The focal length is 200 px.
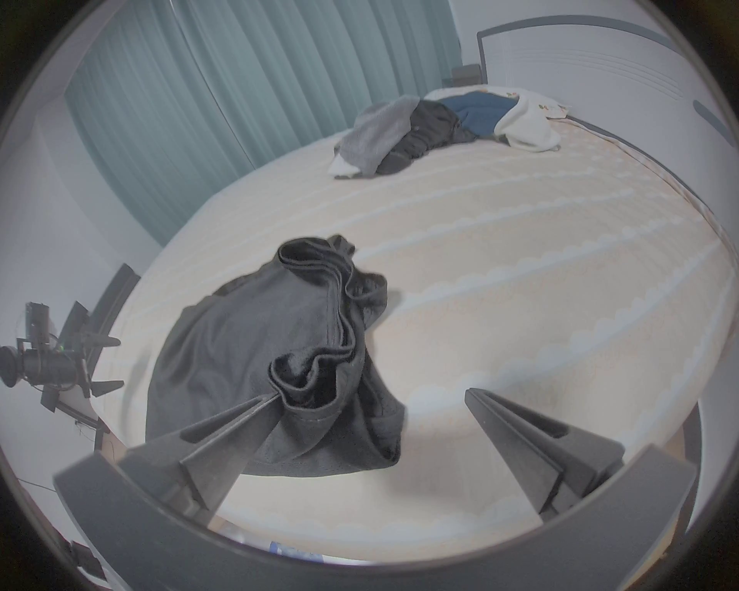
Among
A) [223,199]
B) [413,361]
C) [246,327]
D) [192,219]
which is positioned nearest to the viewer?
[413,361]

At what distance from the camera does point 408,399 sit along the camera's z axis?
0.377 ft

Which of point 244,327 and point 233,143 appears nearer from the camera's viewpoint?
point 244,327

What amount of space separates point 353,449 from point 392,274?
140mm

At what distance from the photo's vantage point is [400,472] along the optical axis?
0.09 m

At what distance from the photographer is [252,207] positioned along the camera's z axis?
46.3cm

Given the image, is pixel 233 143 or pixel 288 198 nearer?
pixel 288 198

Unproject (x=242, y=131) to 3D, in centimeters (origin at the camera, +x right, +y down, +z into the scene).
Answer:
(-93.0, -120.8, 104.6)

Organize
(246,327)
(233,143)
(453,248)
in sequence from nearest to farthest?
(246,327), (453,248), (233,143)

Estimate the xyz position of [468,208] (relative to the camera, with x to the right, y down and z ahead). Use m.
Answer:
(0.117, -0.103, 0.210)

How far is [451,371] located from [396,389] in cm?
3.7

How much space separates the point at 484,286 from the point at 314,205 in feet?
0.99

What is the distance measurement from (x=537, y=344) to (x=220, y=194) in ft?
5.13

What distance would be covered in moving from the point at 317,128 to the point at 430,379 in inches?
65.08

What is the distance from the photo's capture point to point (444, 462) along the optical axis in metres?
0.09

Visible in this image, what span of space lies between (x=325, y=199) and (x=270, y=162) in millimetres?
1091

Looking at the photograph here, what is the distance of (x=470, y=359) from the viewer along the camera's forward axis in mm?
118

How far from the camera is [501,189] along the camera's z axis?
21.7cm

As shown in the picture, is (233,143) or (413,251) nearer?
(413,251)

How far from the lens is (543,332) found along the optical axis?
11.0cm

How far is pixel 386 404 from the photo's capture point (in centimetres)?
11.3

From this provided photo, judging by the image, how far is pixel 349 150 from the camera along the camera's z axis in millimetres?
302

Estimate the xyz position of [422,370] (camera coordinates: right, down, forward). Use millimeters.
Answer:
(34, 48, 124)
